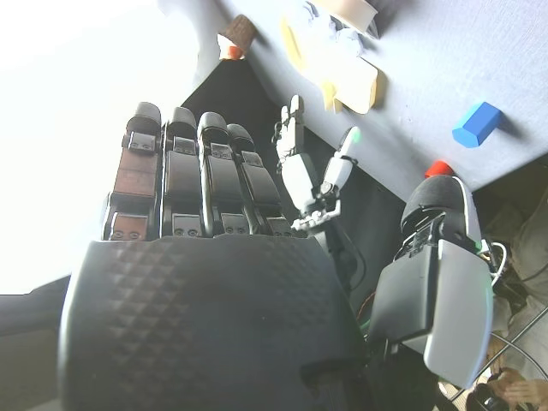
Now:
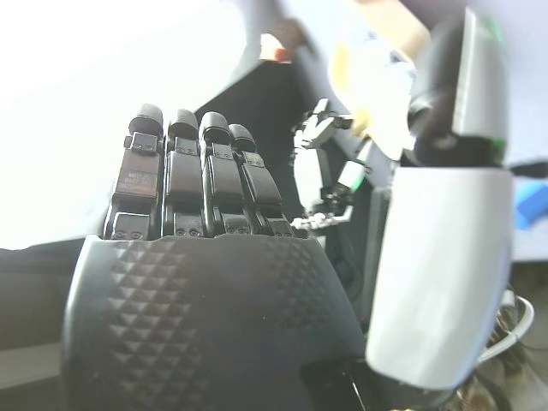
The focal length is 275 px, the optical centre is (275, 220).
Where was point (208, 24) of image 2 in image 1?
[162, 37]
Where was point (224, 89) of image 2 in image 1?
[189, 96]
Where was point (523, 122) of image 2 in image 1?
[452, 53]
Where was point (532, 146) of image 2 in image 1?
[465, 73]
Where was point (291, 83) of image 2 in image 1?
[250, 79]
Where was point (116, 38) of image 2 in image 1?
[79, 66]
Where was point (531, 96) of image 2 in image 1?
[451, 29]
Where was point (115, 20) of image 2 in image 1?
[75, 50]
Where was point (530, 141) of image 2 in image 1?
[462, 69]
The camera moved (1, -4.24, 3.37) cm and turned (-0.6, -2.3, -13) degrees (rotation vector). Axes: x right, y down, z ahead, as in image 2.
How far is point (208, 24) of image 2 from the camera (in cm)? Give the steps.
Same point in image 1: (162, 37)
Lens distortion: too large to triangulate
Estimated depth: about 53.9 cm
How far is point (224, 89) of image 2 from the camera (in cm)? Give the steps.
Same point in image 1: (189, 96)
Lens distortion: small
Without the rotation = (189, 96) rotated by (0.6, 2.3, 13) degrees = (231, 79)
Disparity in y = 79 - 89 = -10 px
Pixels from centre = 79 - 220 = -141 px
Depth = (focal length * move down - pixels from centre * move ahead) / disparity = (275 * (-4.24) - (-141) * 3.37) / (-10) = (-1166 - (-475.17)) / (-10) = -690.83 / (-10) = 69.1 cm
